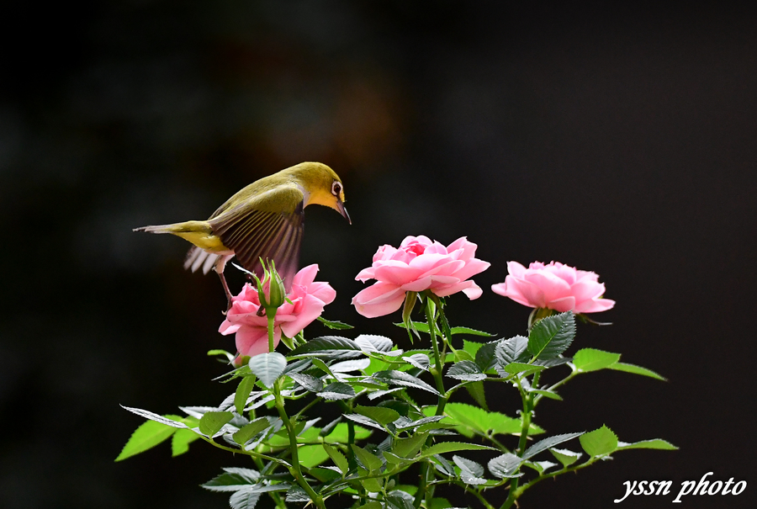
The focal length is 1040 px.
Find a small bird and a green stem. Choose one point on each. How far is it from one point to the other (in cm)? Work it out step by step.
Small bird: at (260, 223), depth ≈ 50.8 cm
Green stem: at (521, 444), depth ≈ 46.7 cm
Difference across the image ≈ 15.8 cm
Depth difference = 50.8 - 46.7 = 4.1 cm
Total distance = √(difference across the image² + depth difference²) = √(15.8² + 4.1²) = 16.3 cm
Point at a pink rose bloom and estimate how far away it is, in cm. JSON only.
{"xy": [418, 273], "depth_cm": 42.6}
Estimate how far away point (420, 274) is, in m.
0.427
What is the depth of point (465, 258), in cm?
44.0
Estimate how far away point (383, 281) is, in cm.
43.5
